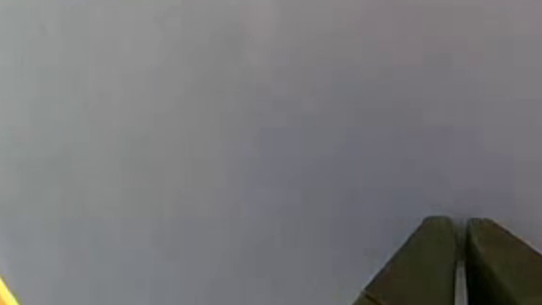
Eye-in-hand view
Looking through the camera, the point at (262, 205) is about 0.111 m away.
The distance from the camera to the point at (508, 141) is 0.105 m.
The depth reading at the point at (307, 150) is 0.109 m.
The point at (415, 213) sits 0.109 m from the camera.
